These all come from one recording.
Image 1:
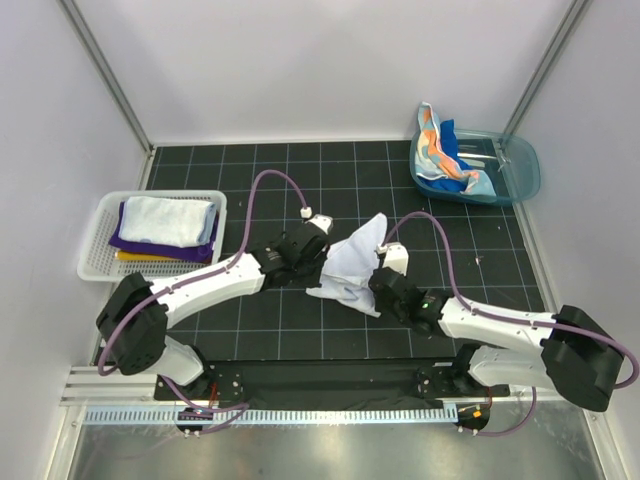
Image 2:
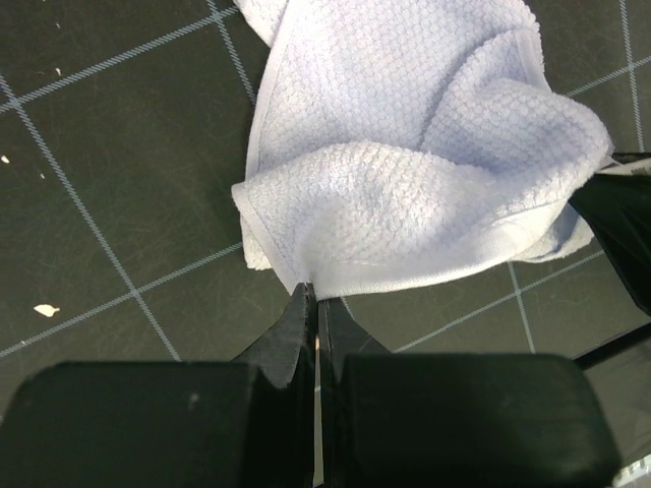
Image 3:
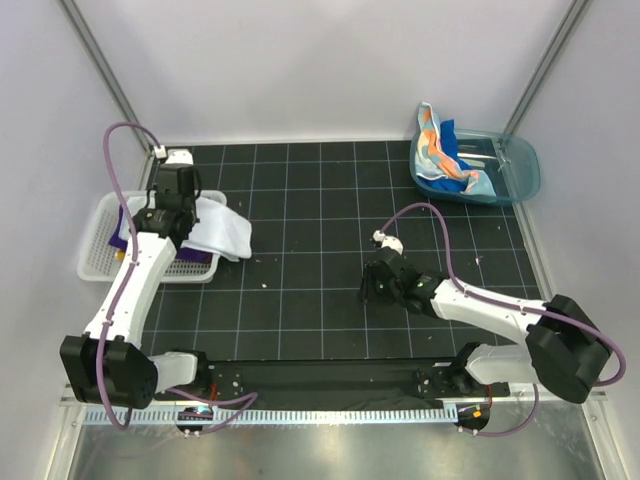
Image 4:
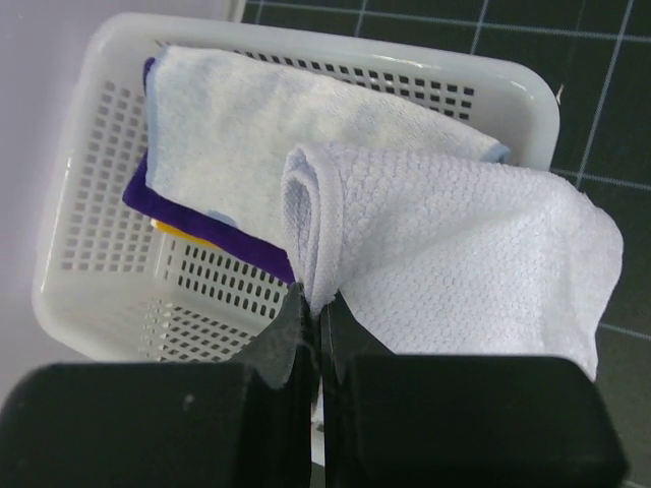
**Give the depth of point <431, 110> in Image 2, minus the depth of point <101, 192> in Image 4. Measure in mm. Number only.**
-136

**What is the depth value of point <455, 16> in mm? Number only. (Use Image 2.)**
199

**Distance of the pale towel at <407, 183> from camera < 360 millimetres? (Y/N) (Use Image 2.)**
Y

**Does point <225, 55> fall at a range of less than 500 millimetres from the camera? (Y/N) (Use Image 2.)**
Y

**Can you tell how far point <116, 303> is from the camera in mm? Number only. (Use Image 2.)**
222

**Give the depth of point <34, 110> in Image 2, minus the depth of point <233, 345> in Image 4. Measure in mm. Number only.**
-166

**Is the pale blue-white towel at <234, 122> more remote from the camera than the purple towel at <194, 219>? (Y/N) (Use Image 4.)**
N

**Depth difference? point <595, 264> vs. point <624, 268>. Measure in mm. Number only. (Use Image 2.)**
79

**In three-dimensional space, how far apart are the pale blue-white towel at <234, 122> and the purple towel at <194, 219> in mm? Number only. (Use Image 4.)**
93

